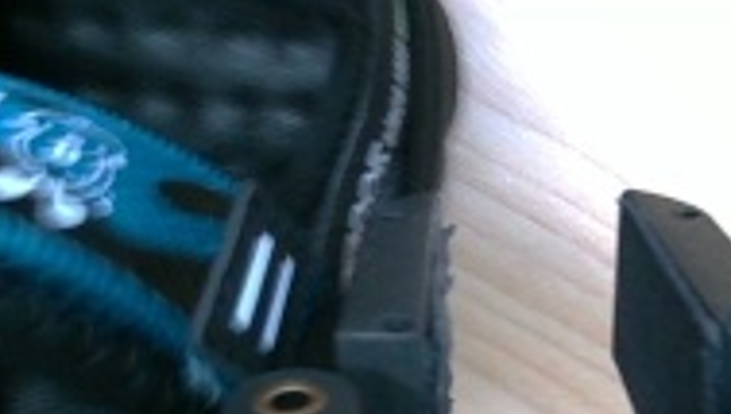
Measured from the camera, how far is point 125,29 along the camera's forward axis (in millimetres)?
139

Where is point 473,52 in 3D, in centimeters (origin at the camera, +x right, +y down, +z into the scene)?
(2.1, -2.9, 15.7)

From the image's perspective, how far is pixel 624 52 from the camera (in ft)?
0.519

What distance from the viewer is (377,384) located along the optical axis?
0.238ft

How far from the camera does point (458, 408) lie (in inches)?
6.01

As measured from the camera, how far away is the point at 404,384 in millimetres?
72

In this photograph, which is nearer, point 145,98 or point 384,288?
point 384,288

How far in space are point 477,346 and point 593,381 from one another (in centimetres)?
2.3

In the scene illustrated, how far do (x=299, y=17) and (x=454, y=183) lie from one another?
0.042 metres

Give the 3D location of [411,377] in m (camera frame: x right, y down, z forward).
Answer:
(0.004, 0.015, 0.072)

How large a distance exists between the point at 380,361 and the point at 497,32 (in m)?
0.100

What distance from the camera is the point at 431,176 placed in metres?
0.151

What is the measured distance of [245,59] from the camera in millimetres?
140

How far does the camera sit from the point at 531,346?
15.4cm

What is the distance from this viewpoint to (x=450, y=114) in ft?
0.510

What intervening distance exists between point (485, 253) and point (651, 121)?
1.63 inches

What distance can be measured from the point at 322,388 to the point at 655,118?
11.0 cm

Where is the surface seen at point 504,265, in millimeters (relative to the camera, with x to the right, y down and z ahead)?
(26, 11, 155)
